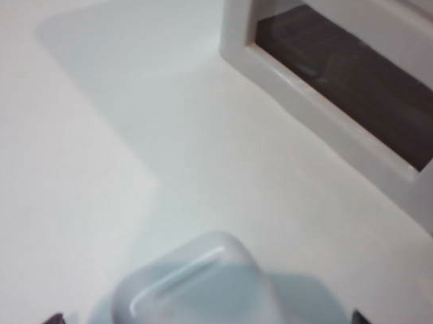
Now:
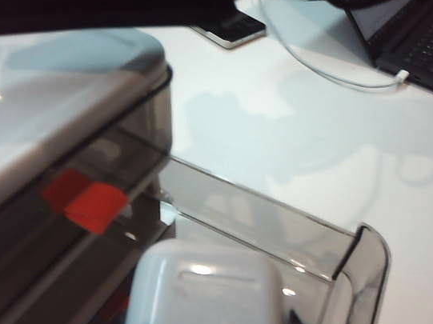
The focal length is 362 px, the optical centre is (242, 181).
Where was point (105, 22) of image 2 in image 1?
moved
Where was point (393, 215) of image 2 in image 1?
out of view
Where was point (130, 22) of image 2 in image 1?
moved
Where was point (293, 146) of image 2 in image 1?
out of view
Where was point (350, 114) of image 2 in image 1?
out of view
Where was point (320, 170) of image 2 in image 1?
out of view
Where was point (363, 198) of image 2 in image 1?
out of view
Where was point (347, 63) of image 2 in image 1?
out of view
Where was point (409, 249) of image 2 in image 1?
out of view
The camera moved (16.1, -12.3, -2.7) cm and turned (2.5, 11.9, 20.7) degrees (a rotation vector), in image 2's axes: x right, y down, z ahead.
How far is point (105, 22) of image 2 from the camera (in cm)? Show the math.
Match in image 1: it moved, so can't triangulate
Estimated depth ~ 10.9 cm
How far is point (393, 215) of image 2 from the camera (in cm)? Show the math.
Match in image 1: out of view, so can't triangulate
Estimated depth ~ 29.6 cm
